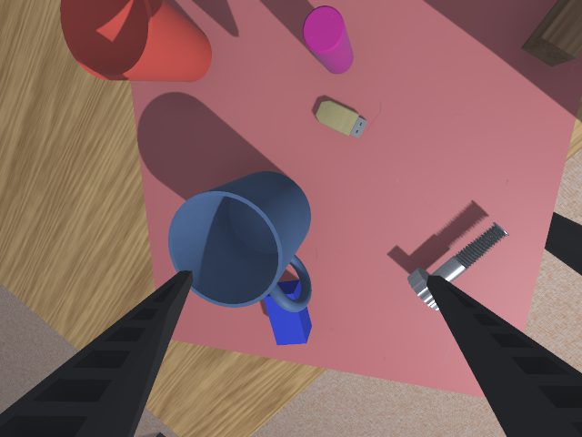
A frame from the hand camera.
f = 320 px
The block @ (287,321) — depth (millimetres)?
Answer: It's 326 millimetres away.
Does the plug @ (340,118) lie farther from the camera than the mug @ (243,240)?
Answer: no
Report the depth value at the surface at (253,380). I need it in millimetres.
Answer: I'd say 398 millimetres.
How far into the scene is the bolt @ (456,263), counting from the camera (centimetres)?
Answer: Around 28 centimetres.
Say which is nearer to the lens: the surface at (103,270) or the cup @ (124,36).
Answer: The nearer one is the cup @ (124,36).
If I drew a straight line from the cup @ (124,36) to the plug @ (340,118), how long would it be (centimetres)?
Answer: approx 19 centimetres
